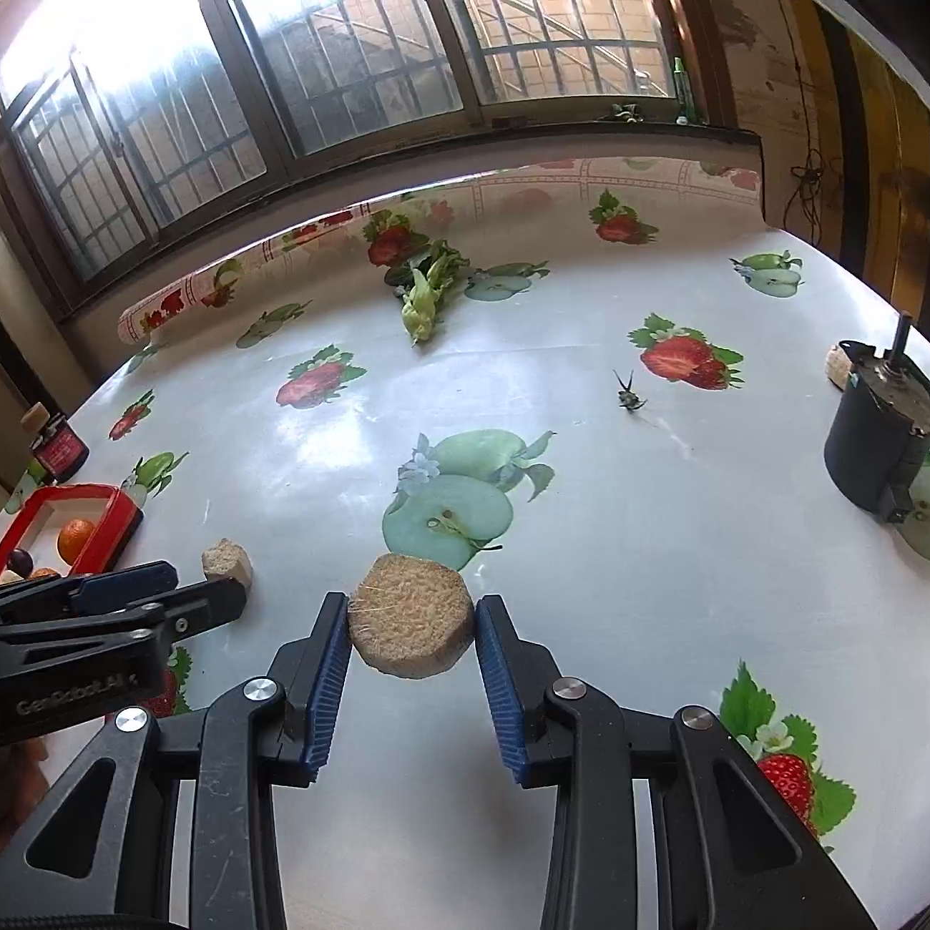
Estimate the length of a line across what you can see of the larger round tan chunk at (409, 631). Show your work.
Physical size ~ 3.3 cm
Edge pixels: (399, 676), (425, 560)
Apparent size = sqrt((425 - 399)**2 + (676 - 560)**2) = 119 px
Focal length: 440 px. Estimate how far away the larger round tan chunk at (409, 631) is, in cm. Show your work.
Distance from the camera = focal length * physical size / apparent size = 440 * 3.3 / 119 = 12.2 cm
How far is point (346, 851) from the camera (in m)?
0.114
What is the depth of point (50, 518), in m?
0.340
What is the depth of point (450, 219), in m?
0.437
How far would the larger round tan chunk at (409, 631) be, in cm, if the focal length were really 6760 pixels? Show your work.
Distance from the camera = focal length * physical size / apparent size = 6760 * 3.3 / 119 = 187.5 cm
